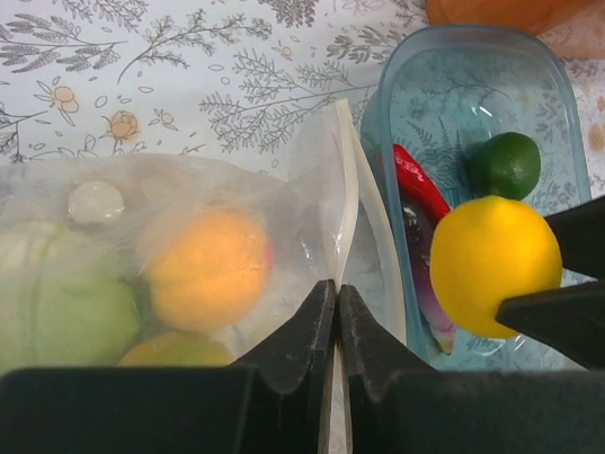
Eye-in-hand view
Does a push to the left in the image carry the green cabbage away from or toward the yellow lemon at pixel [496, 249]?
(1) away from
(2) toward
1
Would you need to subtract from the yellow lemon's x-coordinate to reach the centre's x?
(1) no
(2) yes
2
